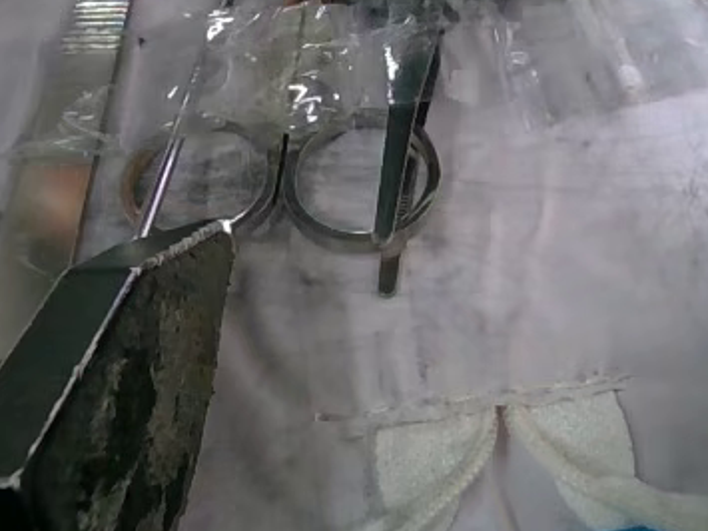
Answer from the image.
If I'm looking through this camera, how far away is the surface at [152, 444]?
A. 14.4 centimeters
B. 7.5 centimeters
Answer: B.
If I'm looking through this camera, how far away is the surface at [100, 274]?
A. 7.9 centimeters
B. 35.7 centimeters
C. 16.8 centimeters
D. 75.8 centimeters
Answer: A.
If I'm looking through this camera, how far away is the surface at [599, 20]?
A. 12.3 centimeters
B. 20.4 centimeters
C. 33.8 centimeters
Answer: A.
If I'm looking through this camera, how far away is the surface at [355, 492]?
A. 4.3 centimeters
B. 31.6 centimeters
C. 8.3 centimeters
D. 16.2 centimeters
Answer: C.
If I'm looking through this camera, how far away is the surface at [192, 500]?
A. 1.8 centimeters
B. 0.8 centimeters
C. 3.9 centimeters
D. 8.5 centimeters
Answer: D.
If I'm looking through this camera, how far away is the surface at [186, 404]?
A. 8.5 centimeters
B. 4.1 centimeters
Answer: A.
